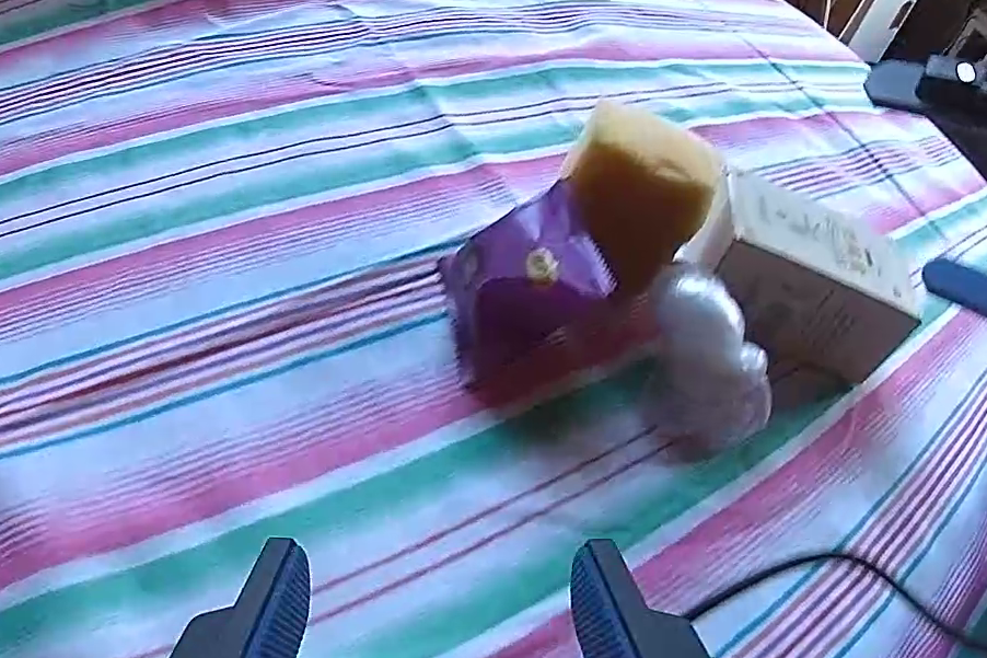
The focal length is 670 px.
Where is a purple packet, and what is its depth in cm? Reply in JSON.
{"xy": [529, 275], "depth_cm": 21.3}
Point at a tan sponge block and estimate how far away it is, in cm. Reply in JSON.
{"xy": [645, 181], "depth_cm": 22.3}
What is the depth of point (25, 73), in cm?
27.5
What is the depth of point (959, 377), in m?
0.293
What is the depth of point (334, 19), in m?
0.345
